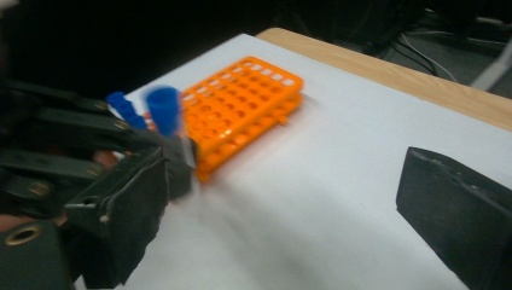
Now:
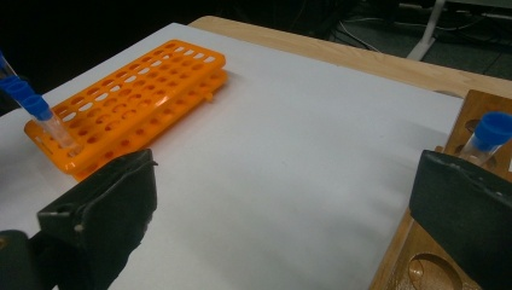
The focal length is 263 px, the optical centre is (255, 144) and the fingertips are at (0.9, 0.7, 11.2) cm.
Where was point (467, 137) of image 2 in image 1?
out of view
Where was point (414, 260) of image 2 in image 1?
out of view
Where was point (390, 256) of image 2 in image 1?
out of view
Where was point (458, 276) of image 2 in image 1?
out of view
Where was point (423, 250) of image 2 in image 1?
out of view
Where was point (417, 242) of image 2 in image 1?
out of view
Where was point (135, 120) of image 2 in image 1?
[215, 140]
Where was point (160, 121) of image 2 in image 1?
[236, 142]
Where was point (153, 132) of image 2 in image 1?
[229, 152]
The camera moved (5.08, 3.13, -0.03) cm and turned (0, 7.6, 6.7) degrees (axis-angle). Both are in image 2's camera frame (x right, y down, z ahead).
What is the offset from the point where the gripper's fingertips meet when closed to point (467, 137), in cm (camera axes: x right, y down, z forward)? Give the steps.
Match in image 1: out of view, so can't triangulate
Depth by eye ≈ 18.1 cm
Right of the camera ≈ 14.8 cm
Down from the camera ≈ -0.5 cm
Offset = (right, down, depth) − fingertips = (14.8, -0.5, 18.1) − (0.9, 0.7, 11.2) = (13.9, -1.2, 6.9) cm
Between the fingers? no
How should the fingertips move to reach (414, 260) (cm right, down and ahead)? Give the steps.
Match in image 1: out of view, so can't triangulate
Depth by eye ≈ 13.5 cm
Right of the camera = (x − centre x) × depth ÷ focal length = (414 − 255) × 13.5 ÷ 263 = 8.2 cm
Down from the camera = (y − centre y) × depth ÷ focal length = (260 − 144) × 13.5 ÷ 263 = 6.0 cm
Offset = (right, down, depth) − fingertips = (8.2, 6.0, 13.5) − (0.9, 0.7, 11.2) = (7.3, 5.3, 2.3) cm
Between the fingers? no
